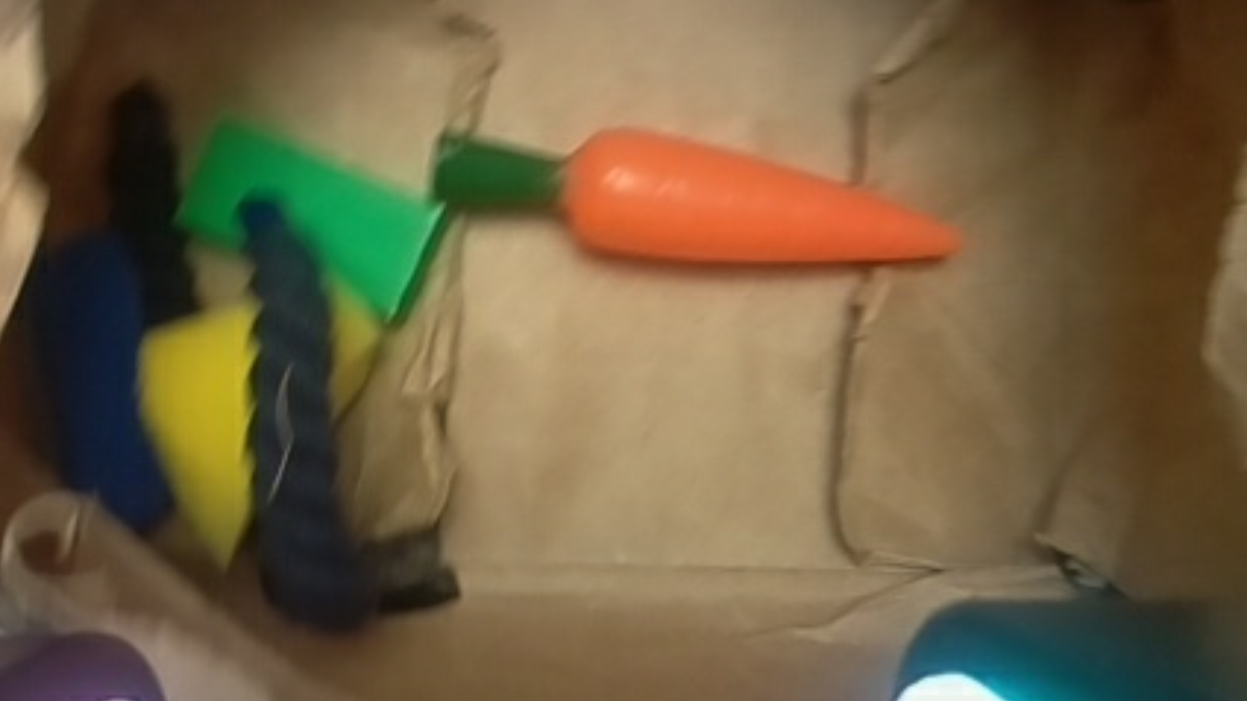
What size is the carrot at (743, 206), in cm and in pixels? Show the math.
True size ≈ 12.7 cm
Endpoints: (435, 168), (956, 233)
Apparent size = √((956 − 435)² + (233 − 168)²) = 525 px
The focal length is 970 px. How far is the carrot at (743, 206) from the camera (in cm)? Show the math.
Distance = focal length × true size ÷ apparent size = 970 × 12.7 ÷ 525 = 23.5 cm
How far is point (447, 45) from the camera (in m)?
0.244
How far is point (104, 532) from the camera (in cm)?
13.4
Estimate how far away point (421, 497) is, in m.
0.233
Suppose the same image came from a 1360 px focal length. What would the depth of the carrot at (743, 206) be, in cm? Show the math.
Distance = focal length × true size ÷ apparent size = 1360 × 12.7 ÷ 525 = 32.9 cm
